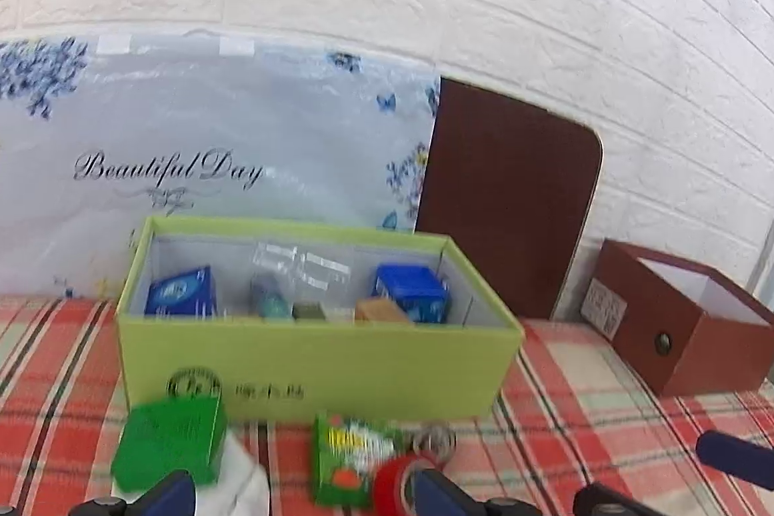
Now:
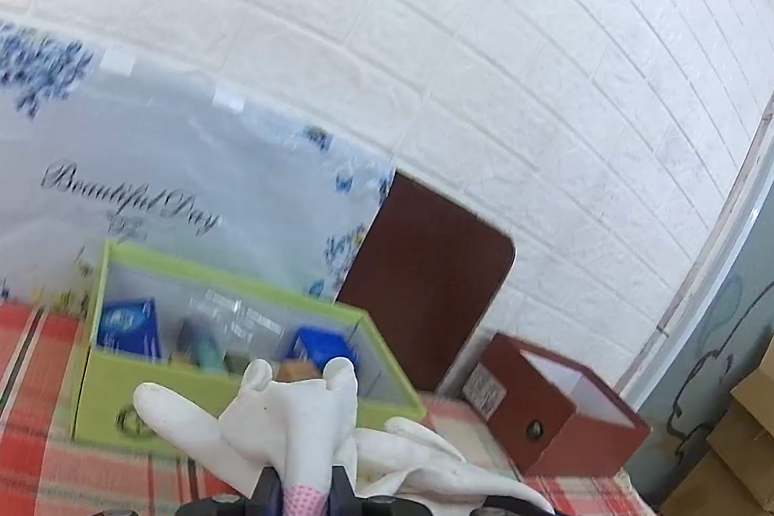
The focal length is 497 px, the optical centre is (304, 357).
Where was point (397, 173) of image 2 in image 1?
[444, 80]
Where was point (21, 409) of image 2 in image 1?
[77, 398]
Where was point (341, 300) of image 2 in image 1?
[420, 229]
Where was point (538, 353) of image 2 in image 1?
[657, 259]
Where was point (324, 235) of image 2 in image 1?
[382, 162]
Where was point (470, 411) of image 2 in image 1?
[592, 332]
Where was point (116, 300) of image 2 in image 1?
[171, 273]
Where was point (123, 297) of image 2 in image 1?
[178, 269]
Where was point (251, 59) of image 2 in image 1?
[249, 3]
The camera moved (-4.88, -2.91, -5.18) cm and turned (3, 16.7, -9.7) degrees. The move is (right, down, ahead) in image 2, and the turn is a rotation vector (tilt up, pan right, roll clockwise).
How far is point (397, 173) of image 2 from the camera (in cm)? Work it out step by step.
In image 1: (444, 80)
Lens distortion: too large to triangulate
Estimated depth: about 48.3 cm
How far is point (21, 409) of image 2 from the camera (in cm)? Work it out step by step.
In image 1: (77, 398)
Lens distortion: too large to triangulate
Estimated depth: about 32.6 cm
